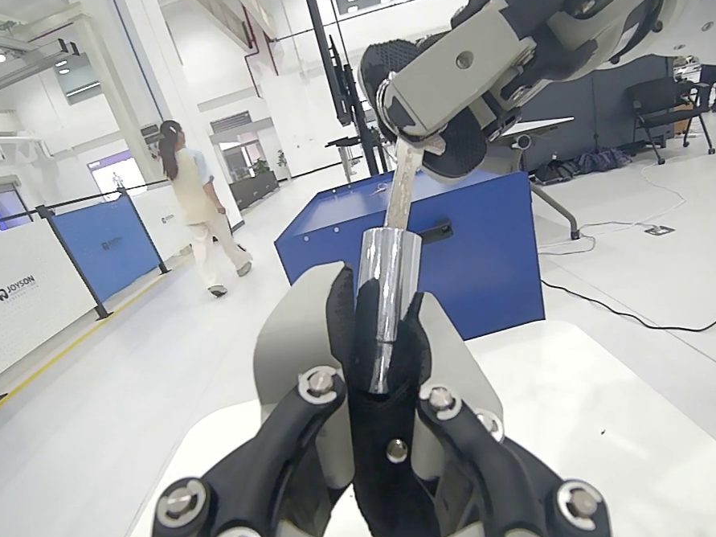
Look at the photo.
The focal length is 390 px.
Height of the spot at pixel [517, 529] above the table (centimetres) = 25
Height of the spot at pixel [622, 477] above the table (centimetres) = 0
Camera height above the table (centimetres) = 32
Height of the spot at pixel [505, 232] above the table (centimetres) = 13
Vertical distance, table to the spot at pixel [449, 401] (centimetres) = 26
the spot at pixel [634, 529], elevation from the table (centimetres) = 0
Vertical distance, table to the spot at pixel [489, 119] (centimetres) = 31
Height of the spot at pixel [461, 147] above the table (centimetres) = 30
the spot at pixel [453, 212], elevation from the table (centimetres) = 18
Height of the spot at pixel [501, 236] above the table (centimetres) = 12
